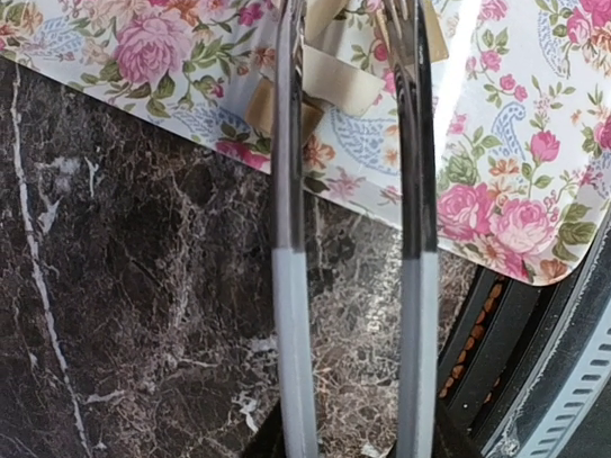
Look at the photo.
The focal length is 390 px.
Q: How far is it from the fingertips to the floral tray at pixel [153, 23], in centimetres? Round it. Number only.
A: 16
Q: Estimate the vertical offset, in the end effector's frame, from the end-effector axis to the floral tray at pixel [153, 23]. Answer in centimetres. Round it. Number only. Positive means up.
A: 10
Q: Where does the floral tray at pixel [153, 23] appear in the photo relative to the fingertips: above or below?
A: above
